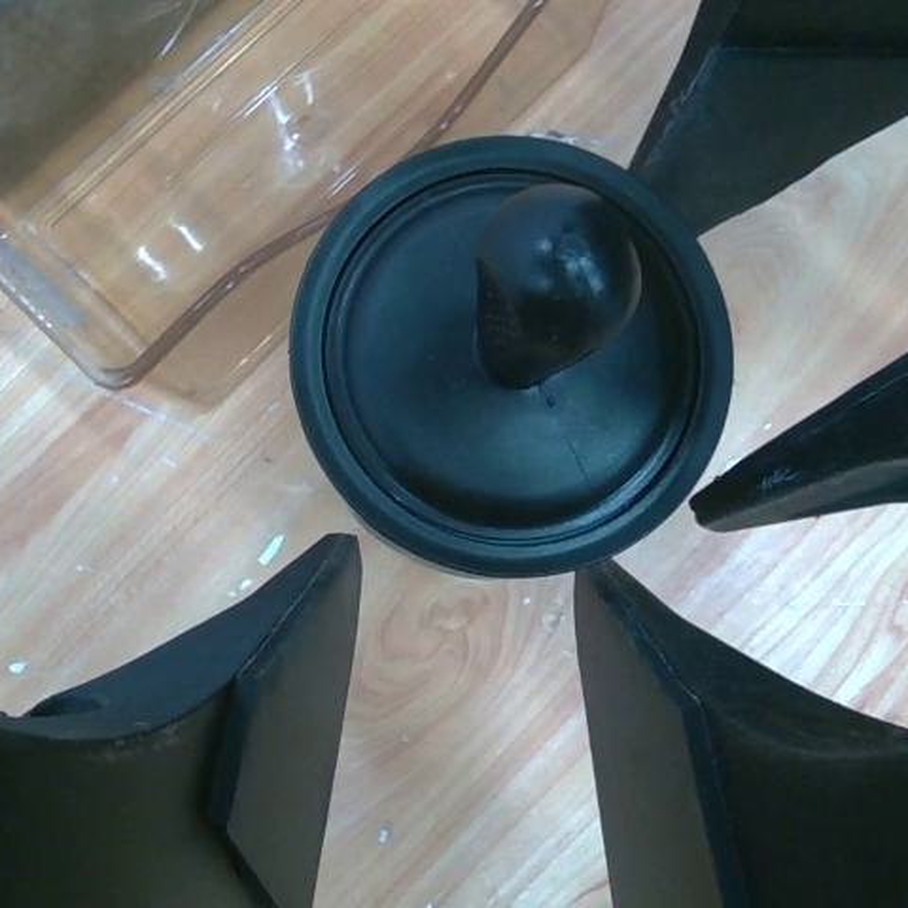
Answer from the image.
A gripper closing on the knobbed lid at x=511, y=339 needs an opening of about 5.5 cm.
